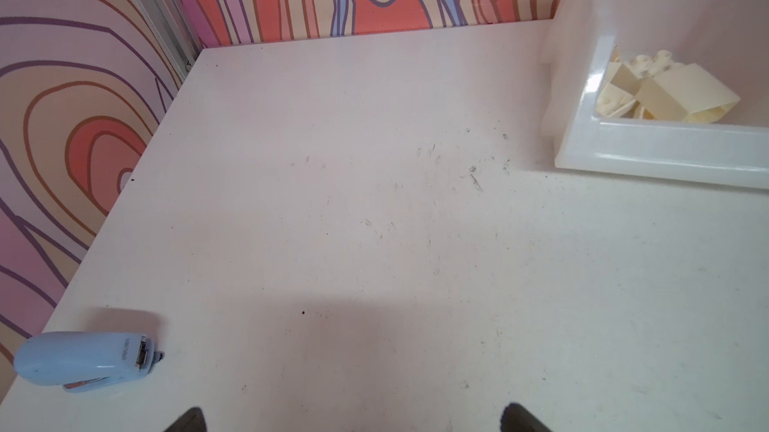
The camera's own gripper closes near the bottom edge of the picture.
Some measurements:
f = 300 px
Would a move to the left bring the gripper in line with the light-blue stapler at (77, 360)? Answer yes or no.
Answer: yes
Measured only along the gripper's pointing direction, how far away from the fingertips is the light-blue stapler at (77, 360), in cm? Roughly is fine.
Answer: 6 cm
